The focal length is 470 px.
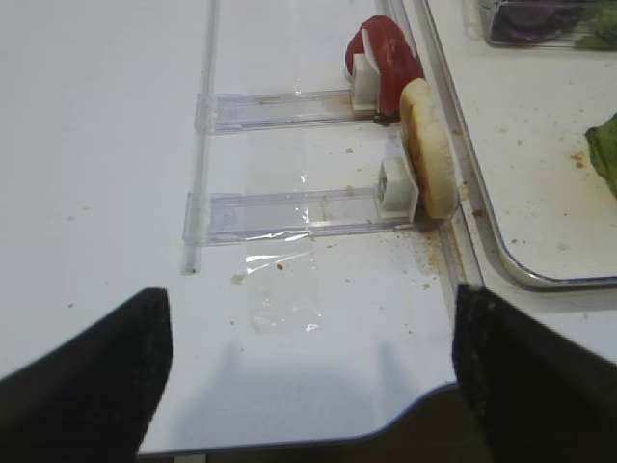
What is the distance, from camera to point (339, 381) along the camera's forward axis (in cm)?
26.5

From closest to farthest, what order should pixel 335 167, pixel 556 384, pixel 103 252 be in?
pixel 556 384 → pixel 103 252 → pixel 335 167

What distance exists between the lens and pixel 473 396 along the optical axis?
110mm

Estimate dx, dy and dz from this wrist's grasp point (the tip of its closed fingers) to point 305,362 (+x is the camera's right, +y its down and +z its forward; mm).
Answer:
(-4, 60, 150)

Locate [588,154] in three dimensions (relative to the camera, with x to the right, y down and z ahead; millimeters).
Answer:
(202, -39, 345)

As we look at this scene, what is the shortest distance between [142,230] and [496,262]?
0.236 metres

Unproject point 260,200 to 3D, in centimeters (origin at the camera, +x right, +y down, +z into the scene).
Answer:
(-3.5, -0.7, 33.5)

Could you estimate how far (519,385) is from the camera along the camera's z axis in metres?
0.089

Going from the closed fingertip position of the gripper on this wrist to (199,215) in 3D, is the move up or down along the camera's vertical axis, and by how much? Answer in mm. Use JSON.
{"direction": "up", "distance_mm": 24}

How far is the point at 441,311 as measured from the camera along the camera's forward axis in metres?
0.286

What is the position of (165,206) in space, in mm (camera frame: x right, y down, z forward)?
(-102, -2, 335)

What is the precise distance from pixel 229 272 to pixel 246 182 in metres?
0.072

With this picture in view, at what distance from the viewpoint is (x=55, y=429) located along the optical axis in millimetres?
70

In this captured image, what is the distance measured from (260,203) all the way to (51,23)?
30.5 cm

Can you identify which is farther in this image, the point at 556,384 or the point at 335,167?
the point at 335,167

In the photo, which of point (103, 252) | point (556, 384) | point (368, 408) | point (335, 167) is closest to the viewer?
point (556, 384)

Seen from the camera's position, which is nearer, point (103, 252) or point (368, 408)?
point (368, 408)

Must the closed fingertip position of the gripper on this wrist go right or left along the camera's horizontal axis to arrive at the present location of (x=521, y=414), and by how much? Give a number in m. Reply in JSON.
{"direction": "right", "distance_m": 0.038}

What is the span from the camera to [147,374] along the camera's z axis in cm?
10.6

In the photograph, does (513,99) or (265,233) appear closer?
(265,233)

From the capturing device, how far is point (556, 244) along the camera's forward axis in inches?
12.04

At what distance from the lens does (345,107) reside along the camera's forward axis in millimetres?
383

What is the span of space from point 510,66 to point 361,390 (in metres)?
0.296

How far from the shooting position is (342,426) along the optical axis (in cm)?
25.3

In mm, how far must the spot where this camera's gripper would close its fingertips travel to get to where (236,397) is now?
165

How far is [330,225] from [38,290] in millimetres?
192

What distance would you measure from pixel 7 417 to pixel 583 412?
8.0cm
